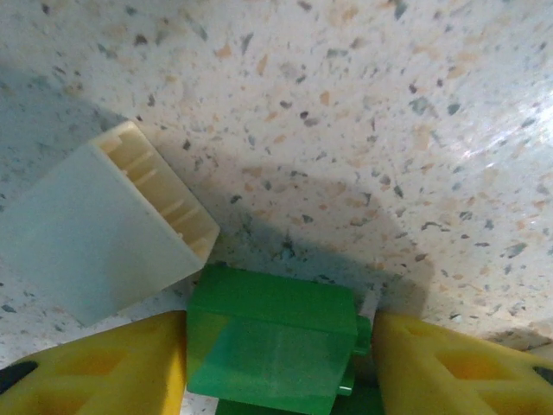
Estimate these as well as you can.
<question>If you traced a finger across the picture starting from its left side, would it hit the green lego seen at <272, 341> after the cream lego seen at <95, 233>?
A. yes
B. no</question>
<answer>A</answer>
<question>Using clock directions with 12 straight ahead, is the cream lego seen at <95, 233> nearer 3 o'clock or 9 o'clock for someone behind the camera facing the same way?
A. 9 o'clock
B. 3 o'clock</question>
<answer>A</answer>
